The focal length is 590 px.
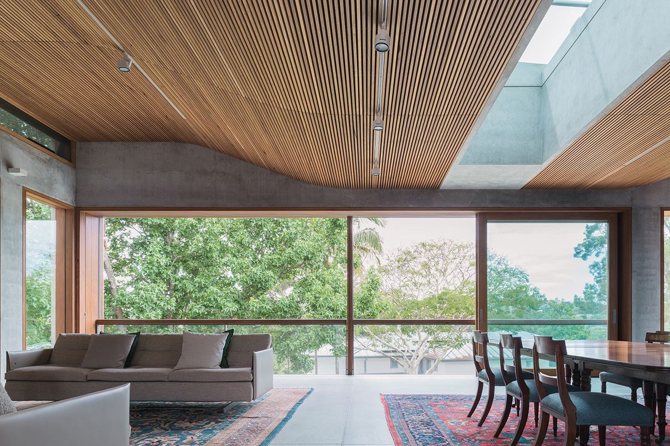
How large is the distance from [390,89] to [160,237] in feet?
28.6

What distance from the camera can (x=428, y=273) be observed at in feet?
36.6

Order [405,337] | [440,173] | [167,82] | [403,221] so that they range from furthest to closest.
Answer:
[403,221] → [405,337] → [440,173] → [167,82]

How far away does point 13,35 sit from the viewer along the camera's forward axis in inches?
192

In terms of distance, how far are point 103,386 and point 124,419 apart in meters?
2.88

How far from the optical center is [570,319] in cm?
845

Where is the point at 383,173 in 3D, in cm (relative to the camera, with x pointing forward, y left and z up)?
(774, -64, 65)

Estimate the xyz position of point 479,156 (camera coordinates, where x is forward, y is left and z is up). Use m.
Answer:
(7.07, -1.74, 0.79)

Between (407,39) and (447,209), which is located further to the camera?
(447,209)

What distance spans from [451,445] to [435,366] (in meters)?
4.55

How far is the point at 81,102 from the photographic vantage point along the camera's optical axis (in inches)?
270

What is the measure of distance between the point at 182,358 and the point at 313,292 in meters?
6.13

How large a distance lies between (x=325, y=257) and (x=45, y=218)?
5.92m

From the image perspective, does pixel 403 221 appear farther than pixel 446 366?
Yes

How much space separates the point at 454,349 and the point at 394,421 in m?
3.82

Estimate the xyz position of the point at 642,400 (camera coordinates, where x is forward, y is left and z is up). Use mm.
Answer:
(6601, -3429, -1978)

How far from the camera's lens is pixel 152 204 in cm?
865

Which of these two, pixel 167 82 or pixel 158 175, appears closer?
pixel 167 82

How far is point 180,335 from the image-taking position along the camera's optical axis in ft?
21.6

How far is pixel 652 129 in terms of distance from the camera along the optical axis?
5522 millimetres

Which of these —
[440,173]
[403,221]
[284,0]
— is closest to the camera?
[284,0]

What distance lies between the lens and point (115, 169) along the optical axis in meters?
8.71

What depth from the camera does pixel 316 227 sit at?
41.3ft
